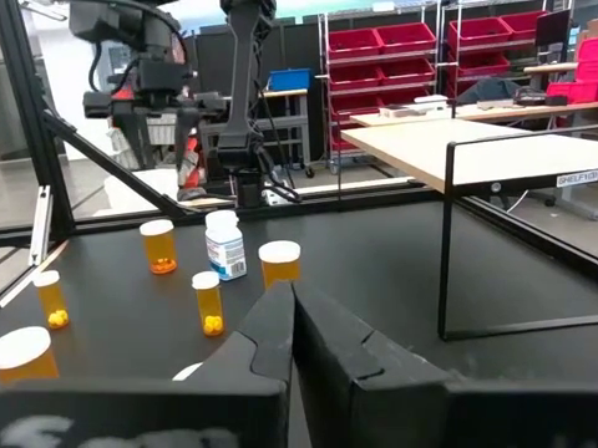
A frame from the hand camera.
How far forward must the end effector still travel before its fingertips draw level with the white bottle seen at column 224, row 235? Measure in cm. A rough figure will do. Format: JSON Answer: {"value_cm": 38}
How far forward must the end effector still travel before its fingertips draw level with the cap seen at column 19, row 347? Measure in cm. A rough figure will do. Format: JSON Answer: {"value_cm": 17}
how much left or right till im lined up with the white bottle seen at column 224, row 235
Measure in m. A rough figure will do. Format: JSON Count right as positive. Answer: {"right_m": -0.04}
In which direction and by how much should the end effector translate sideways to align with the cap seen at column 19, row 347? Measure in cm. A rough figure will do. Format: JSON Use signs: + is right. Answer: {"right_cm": -19}
